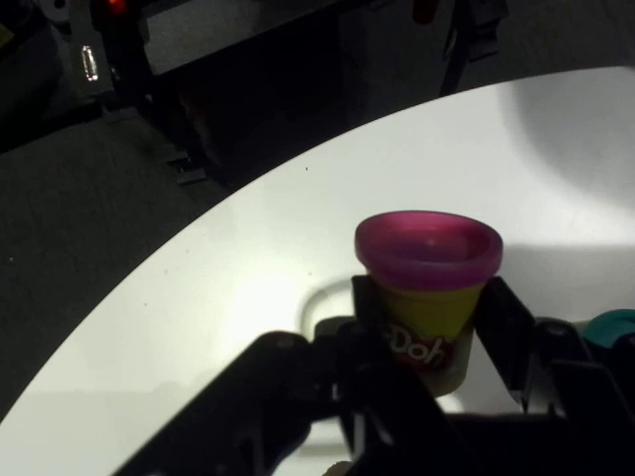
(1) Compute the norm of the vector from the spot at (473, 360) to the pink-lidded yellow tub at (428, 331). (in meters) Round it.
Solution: 0.16m
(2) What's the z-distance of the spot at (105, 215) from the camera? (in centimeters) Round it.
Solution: 115cm
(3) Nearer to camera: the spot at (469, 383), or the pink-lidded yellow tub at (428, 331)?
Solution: the pink-lidded yellow tub at (428, 331)
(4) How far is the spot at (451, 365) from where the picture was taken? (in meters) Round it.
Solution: 0.16m
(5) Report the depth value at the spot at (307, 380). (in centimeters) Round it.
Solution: 12cm
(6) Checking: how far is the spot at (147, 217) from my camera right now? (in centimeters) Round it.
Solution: 113cm
